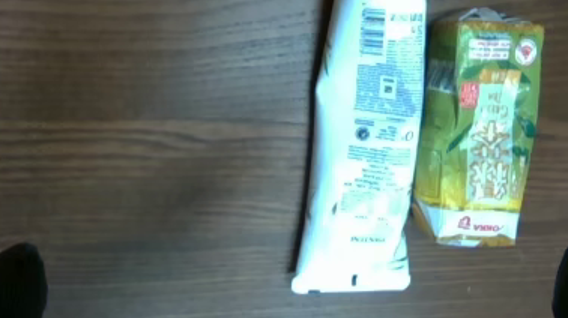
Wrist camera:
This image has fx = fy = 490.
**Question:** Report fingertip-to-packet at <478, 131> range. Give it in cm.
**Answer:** 19.3 cm in a straight line.

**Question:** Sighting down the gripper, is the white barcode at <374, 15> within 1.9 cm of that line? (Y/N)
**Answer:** N.

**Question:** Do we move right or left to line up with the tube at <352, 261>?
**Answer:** That's right.

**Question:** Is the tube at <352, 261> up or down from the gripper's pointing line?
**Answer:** In the gripper's own frame, pointing straight at the tube at <352, 261> requires the gripper to move down.

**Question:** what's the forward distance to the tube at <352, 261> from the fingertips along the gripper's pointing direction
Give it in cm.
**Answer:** About 14.5 cm along the axis.

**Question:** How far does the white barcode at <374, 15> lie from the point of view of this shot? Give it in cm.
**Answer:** The white barcode at <374, 15> sits about 25.7 cm away.

